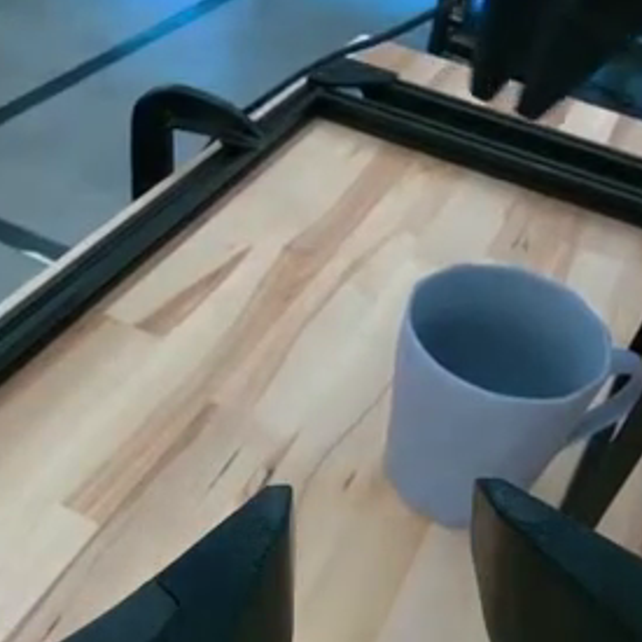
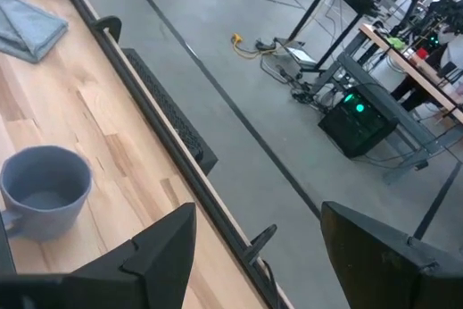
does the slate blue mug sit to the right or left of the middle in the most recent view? Left.
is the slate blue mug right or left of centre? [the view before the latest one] Right.
